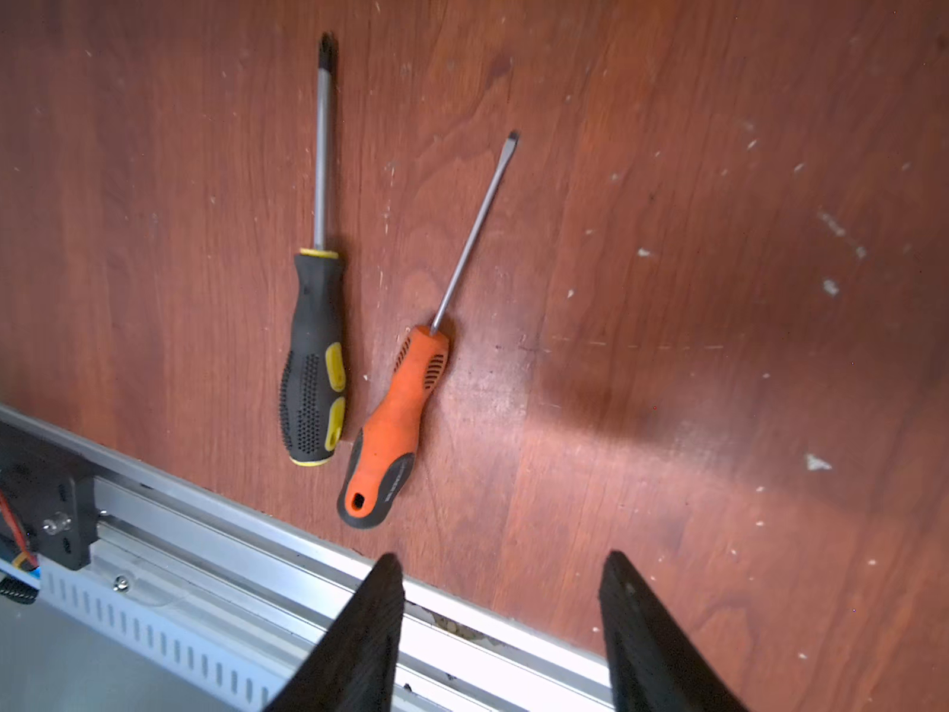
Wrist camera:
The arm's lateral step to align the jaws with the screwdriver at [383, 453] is 4.5 cm to the left.
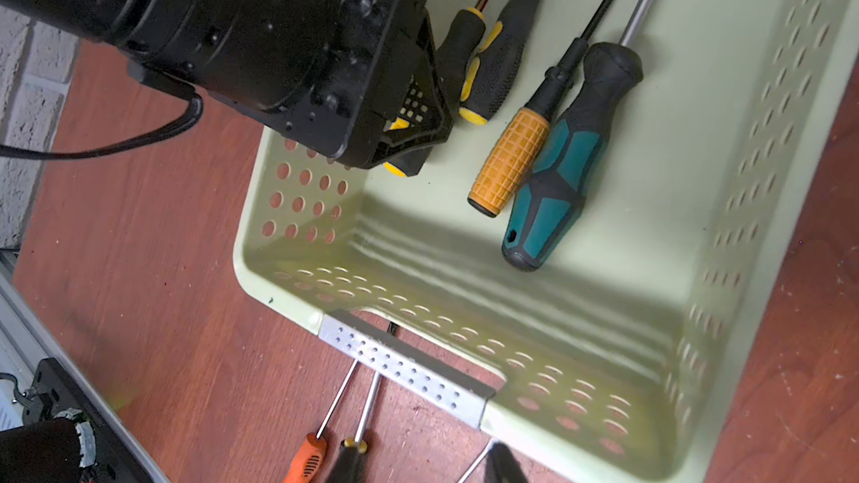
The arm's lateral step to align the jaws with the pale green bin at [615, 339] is 9.3 cm to the right.
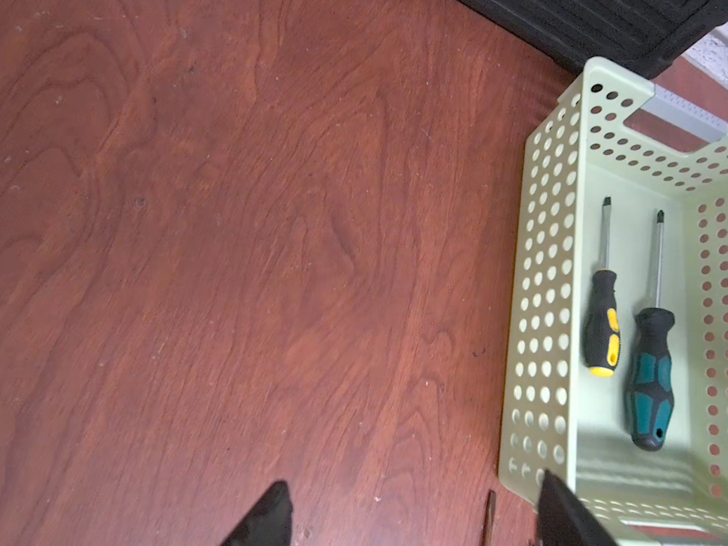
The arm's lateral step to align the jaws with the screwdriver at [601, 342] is 14.6 cm to the right.
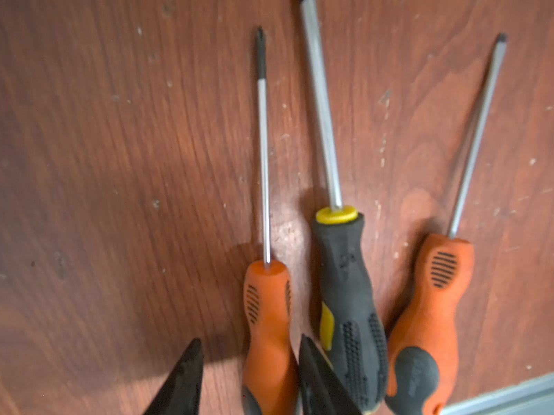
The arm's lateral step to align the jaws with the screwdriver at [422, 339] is 7.4 cm to the right.
